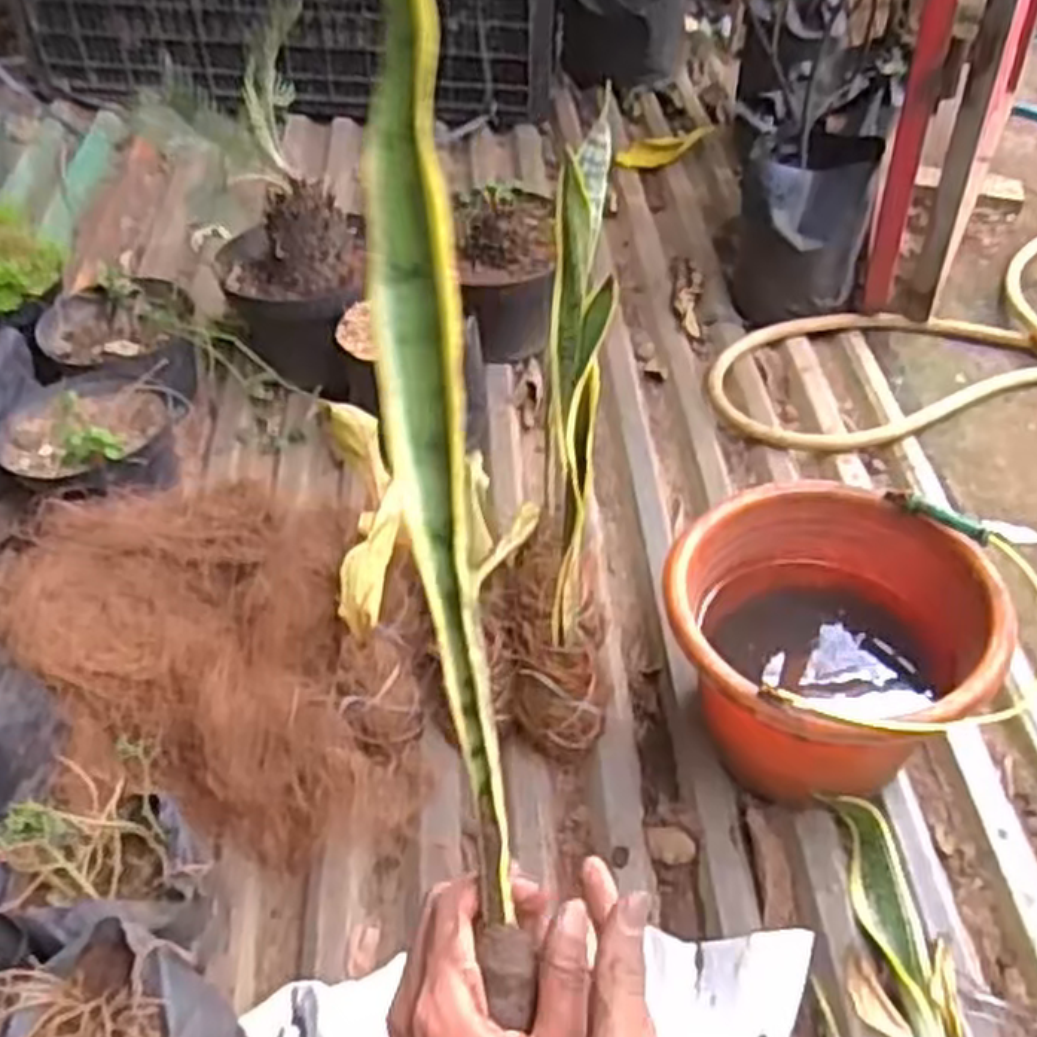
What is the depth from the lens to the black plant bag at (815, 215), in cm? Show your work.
Opposite edges: (819, 126), (784, 321)
Physical size across the line of sight ≈ 26.2 cm
Size in the image = √((819 - 784)² + (321 - 126)²) = 198 px
Focal length ≈ 1070 px
Depth = focal length · physical size / size in the image = 1070 · 26.2 / 198 = 141.6 cm
